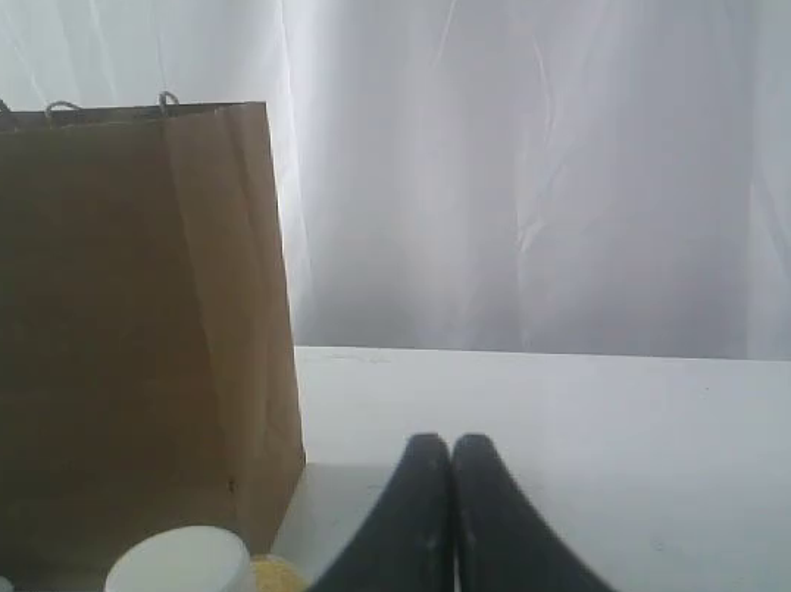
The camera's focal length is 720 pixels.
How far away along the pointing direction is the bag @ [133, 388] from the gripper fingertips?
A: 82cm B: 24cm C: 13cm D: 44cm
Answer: B
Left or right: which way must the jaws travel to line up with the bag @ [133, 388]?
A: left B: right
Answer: A
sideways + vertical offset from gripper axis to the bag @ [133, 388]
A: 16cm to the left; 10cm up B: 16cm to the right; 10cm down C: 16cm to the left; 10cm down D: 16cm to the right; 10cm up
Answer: C
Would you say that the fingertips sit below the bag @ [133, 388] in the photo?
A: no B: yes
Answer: B
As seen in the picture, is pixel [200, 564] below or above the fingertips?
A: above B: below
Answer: B
